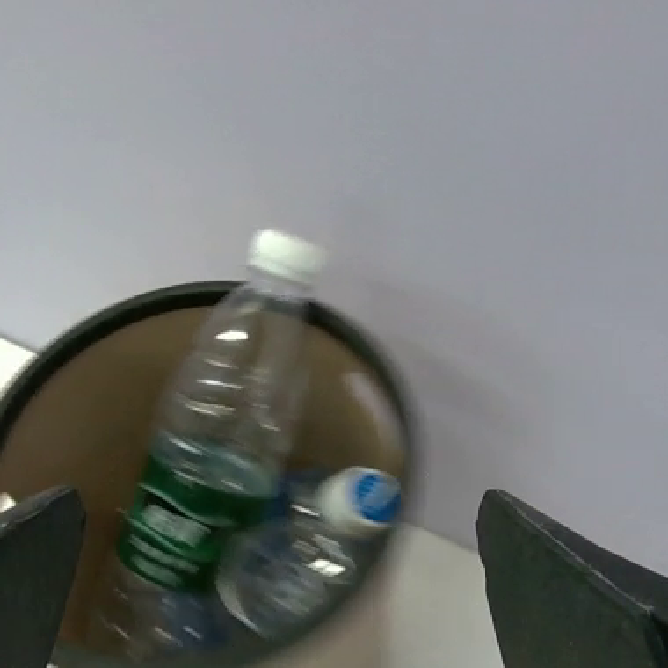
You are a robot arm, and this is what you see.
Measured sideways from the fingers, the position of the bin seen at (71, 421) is 110 mm left.
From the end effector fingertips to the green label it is 174 mm.
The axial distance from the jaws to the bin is 135 mm.
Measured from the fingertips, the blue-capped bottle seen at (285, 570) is 170 mm away.
